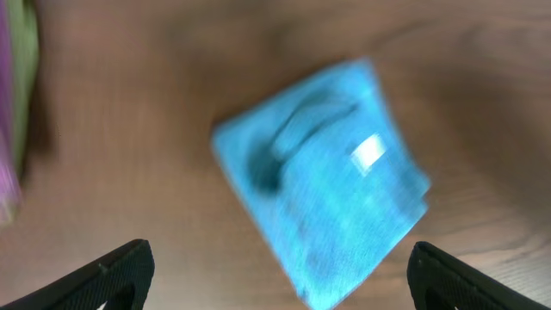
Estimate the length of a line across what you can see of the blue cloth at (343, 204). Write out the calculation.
True size ≈ 18.0 cm
Edge pixels: (283, 92), (376, 265)
Apparent size = √((376 − 283)² + (265 − 92)²) = 196 px
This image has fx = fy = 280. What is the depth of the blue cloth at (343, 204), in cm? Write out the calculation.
Distance from the camera = focal length × true size ÷ apparent size = 280 × 18.0 ÷ 196 = 25.7 cm
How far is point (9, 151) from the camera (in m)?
0.171
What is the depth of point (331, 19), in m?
0.287
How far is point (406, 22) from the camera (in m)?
0.317
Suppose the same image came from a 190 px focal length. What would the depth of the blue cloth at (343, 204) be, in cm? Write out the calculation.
Distance from the camera = focal length × true size ÷ apparent size = 190 × 18.0 ÷ 196 = 17.4 cm
